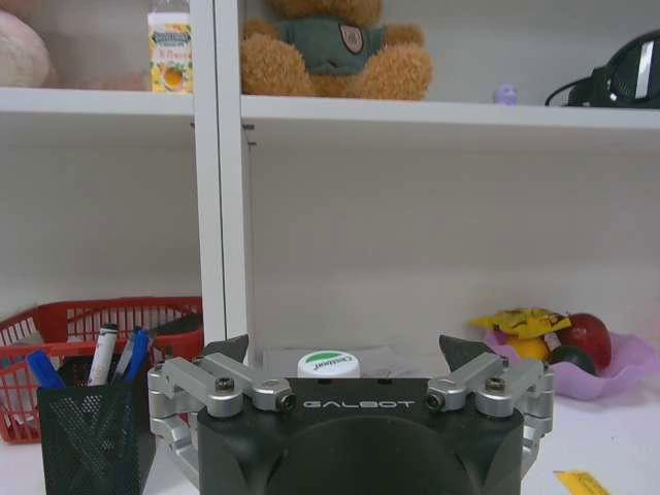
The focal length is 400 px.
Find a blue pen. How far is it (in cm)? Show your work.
Position in the image: (48, 378)
Edges: (33, 353), (55, 389)
Span in the image = sqrt((55 - 33)^2 + (389 - 353)^2) = 42 px
True span: about 3.4 cm
Depth = focal length * true span / span in the image = 400 * 3.4 / 42 = 32.4 cm
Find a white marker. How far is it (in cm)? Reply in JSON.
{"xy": [108, 332], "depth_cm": 38.2}
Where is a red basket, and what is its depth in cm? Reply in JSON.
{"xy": [58, 322], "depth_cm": 54.3}
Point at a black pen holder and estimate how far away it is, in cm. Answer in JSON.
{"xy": [97, 438], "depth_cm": 33.3}
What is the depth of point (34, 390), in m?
0.409
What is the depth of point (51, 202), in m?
0.544
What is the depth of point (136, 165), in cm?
55.3
